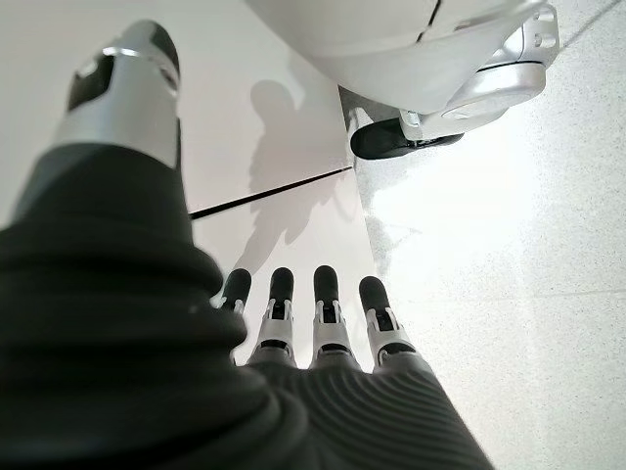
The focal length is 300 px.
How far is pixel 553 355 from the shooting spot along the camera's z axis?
0.585 metres

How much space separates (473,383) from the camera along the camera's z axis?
24.95 inches

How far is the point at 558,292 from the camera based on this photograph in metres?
0.565

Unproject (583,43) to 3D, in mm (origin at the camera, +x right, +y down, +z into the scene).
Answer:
(465, -278, 494)

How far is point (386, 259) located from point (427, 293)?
0.103 m

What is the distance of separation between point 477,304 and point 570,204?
23.6cm

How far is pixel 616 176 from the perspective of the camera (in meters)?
0.508

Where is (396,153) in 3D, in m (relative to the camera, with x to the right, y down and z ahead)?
(0.196, -0.120, 0.569)

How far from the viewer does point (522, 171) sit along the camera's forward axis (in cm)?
55.1

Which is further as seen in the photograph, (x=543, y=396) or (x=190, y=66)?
(x=543, y=396)

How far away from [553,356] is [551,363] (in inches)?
0.57

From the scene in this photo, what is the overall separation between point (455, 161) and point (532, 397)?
0.482 m

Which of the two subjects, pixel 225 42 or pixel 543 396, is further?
pixel 543 396

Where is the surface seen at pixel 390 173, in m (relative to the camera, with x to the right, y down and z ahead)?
(0.201, -0.089, 0.618)

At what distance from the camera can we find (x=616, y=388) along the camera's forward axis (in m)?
0.562

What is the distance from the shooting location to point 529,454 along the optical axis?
62.3 centimetres

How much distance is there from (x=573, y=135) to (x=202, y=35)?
61.9 centimetres

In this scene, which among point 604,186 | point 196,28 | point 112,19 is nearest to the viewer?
point 112,19

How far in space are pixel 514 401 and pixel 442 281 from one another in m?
0.269

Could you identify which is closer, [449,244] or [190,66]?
[190,66]

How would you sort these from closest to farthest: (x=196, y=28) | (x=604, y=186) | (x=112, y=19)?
(x=112, y=19) < (x=196, y=28) < (x=604, y=186)

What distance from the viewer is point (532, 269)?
1.879ft

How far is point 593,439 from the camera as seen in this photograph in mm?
586
